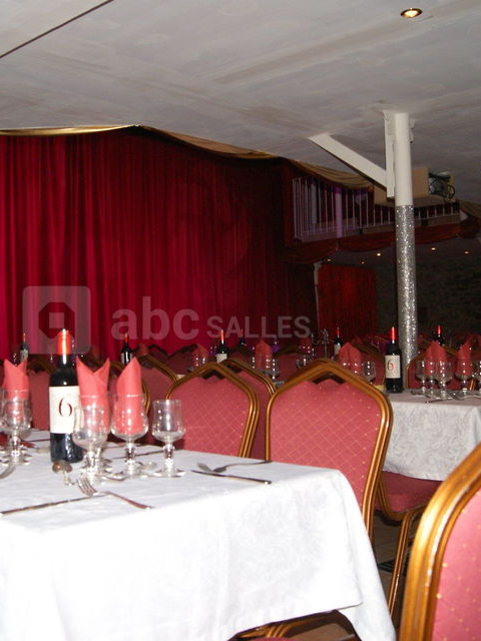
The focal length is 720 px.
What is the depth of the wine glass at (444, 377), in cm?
295.6
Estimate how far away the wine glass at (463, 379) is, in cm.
311.5
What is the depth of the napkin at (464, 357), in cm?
306.7
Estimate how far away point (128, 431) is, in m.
1.422
